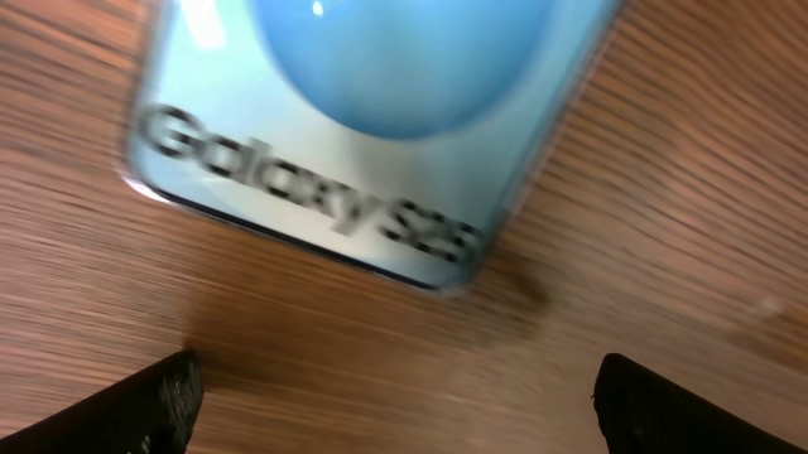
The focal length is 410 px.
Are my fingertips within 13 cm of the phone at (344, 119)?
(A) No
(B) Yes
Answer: B
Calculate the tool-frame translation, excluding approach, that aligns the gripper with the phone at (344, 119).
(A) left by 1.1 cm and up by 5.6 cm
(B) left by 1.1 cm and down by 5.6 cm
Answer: A
